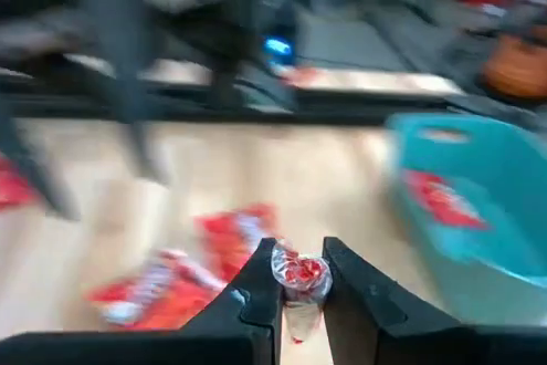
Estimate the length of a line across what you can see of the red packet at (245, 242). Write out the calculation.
Actual size ~ 6.5 cm
Edges: (206, 251), (276, 235)
Size in the image = sqrt((276 - 206)**2 + (251 - 235)**2) = 72 px
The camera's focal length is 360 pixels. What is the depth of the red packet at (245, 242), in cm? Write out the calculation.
Depth = focal length * actual size / size in the image = 360 * 6.5 / 72 = 32.5 cm
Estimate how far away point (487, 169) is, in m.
0.394
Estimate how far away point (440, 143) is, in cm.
39.4
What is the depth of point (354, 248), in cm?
33.4
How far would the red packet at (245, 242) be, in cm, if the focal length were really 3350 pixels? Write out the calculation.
Depth = focal length * actual size / size in the image = 3350 * 6.5 / 72 = 302.4 cm
